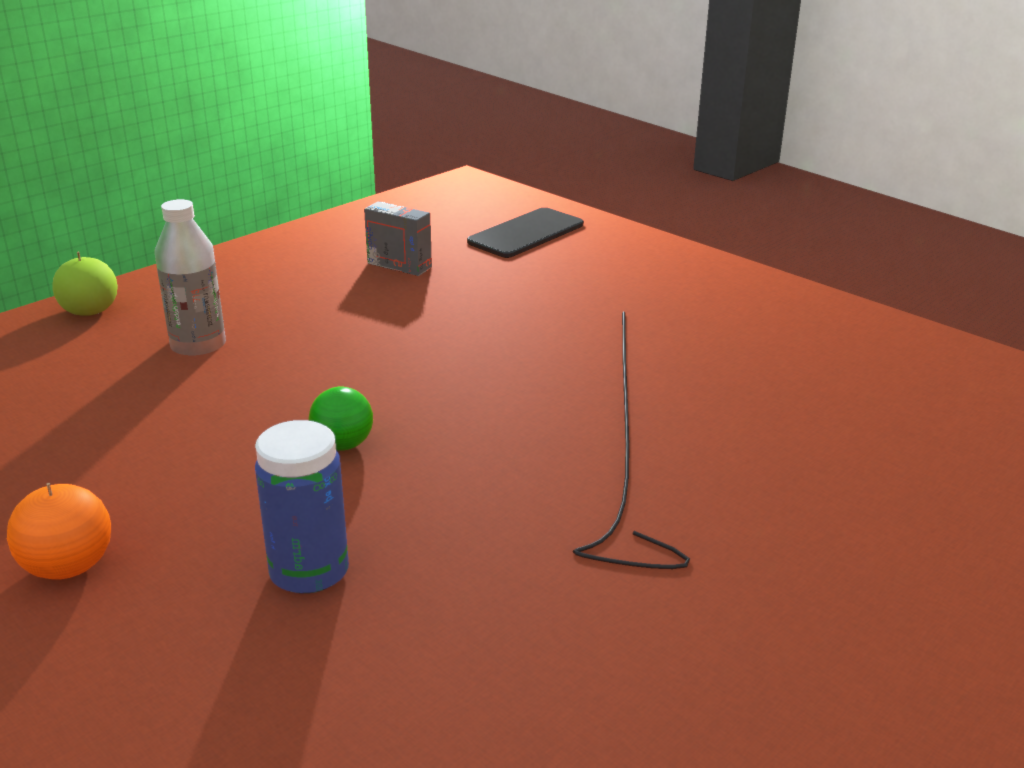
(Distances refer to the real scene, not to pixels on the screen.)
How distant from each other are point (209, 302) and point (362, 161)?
77.5 centimetres

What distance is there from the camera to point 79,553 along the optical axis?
80.3 cm

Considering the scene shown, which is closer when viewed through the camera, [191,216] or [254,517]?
[254,517]

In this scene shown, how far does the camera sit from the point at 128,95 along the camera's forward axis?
1.50 metres

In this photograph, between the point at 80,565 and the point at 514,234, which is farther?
the point at 514,234

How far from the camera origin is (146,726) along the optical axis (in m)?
0.70

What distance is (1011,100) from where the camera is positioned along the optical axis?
2977 mm

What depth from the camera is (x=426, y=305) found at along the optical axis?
4.098ft

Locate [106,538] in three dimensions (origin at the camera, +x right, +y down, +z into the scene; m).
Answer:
(-0.307, 0.117, 0.825)

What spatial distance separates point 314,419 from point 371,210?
42.4cm

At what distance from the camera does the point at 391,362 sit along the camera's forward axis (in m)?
1.13

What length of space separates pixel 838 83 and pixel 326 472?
117.94 inches

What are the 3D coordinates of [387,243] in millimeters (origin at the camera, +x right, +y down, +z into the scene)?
(-151, -170, 1320)

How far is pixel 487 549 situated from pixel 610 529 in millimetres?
102

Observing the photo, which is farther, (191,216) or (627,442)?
(191,216)

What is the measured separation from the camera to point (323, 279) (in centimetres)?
130.9

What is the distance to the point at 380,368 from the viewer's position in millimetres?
1120
